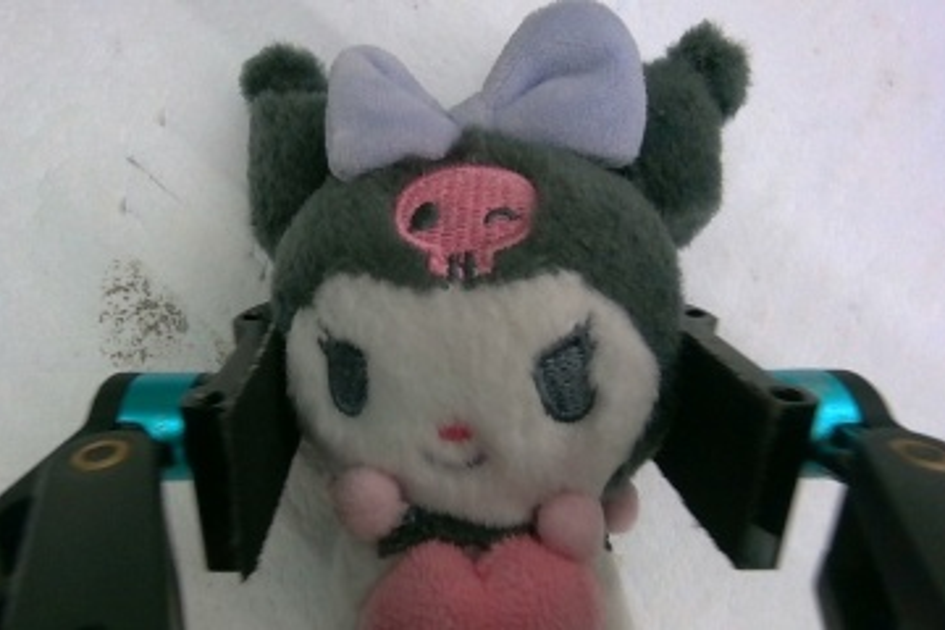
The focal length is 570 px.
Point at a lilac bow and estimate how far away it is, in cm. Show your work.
Location: (563, 95)
Opposite edges: (329, 97), (641, 80)
Span in the image = sqrt((641 - 329)^2 + (97 - 80)^2) = 312 px
Physical span ≈ 4.6 cm
Depth = focal length * physical span / span in the image = 570 * 4.6 / 312 = 8.4 cm
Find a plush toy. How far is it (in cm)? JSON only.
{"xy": [473, 229], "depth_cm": 7.3}
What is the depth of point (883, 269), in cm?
12.7
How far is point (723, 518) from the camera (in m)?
0.074
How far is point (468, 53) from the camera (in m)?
0.131
